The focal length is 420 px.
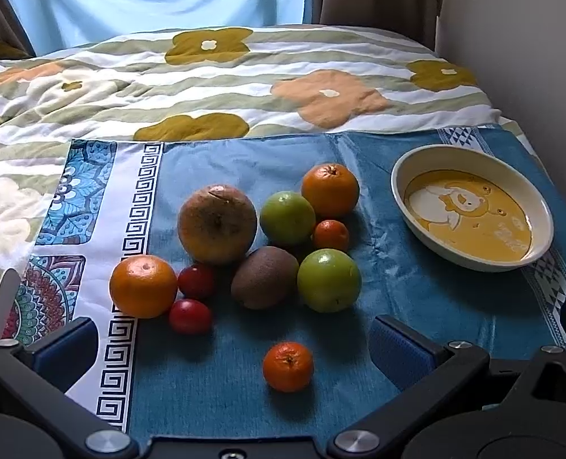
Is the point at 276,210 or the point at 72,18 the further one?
the point at 72,18

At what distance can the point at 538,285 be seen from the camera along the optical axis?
392 mm

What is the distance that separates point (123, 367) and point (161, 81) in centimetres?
97.2

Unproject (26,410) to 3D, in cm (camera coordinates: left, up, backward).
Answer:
(4.8, -3.5, -6.4)

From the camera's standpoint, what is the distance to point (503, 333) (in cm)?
35.1

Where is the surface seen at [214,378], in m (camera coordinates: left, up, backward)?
(0.052, -0.118, -0.316)

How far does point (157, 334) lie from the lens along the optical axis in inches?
13.38

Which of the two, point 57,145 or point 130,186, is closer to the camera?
point 130,186

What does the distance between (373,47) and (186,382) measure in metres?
1.264

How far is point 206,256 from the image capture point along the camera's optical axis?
0.368 m

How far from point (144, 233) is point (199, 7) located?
1453 millimetres

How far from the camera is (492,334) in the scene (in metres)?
0.349

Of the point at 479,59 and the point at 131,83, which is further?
the point at 479,59

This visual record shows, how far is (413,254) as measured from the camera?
0.412 metres

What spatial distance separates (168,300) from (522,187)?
0.432 m

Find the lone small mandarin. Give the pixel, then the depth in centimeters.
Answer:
(288, 366), 29.8 centimeters

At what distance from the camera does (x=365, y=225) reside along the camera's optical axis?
442 mm

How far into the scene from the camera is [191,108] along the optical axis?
0.964 m
